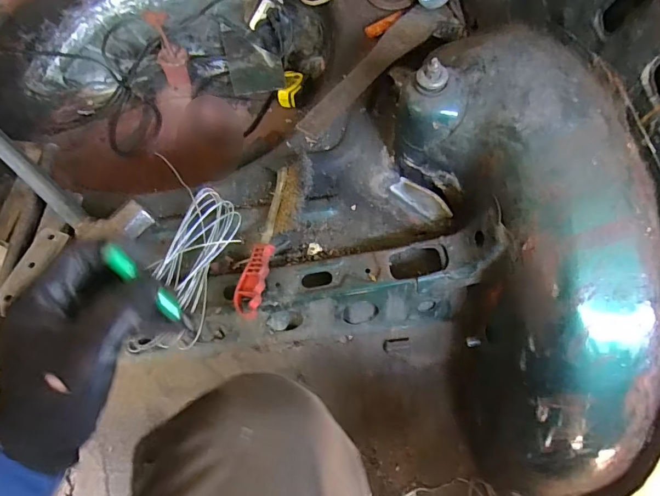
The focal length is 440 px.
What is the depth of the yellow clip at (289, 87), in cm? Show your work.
Opposite edges: (295, 71), (284, 108)
Real size across the view: about 7.3 cm
Size in the image = sqrt((295 - 284)^2 + (108 - 71)^2) = 39 px
Distance from the camera = focal length * real size / size in the image = 440 * 7.3 / 39 = 82.4 cm
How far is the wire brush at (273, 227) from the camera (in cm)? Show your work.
Opposite edges: (302, 155), (243, 317)
Real size across the view: about 22.1 cm
Size in the image = sqrt((302 - 243)^2 + (317 - 155)^2) = 172 px
Distance from the camera = focal length * real size / size in the image = 440 * 22.1 / 172 = 56.5 cm
